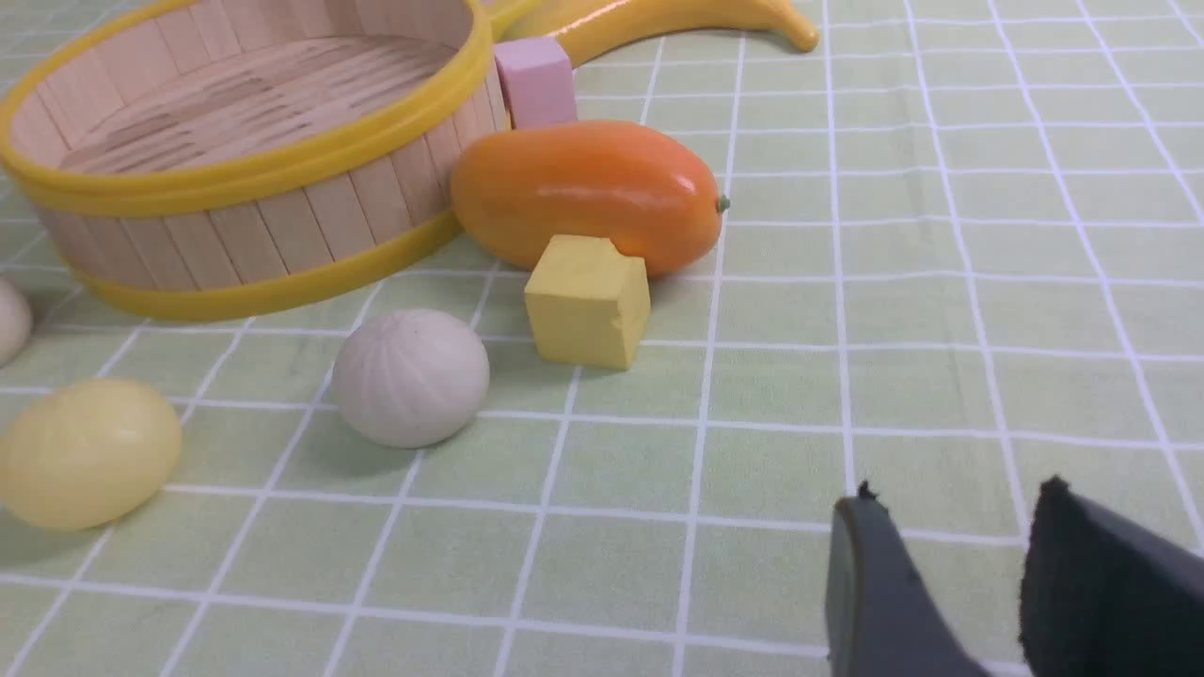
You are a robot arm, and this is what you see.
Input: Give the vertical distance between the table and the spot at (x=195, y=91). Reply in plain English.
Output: It's 3.4 centimetres up.
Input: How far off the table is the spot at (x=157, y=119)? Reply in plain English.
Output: Its height is 3.4 centimetres.
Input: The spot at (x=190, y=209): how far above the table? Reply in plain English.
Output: It's 5.4 centimetres up.
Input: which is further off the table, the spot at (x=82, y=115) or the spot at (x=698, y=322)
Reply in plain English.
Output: The spot at (x=82, y=115) is higher.
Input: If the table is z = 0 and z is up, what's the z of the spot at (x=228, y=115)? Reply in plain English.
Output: It's 3.4 centimetres up.
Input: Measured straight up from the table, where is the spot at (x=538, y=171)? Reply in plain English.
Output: Its height is 4.9 centimetres.
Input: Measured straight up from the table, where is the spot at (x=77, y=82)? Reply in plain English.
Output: Its height is 5.7 centimetres.
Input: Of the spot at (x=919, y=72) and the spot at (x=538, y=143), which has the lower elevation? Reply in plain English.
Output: The spot at (x=919, y=72) is lower.
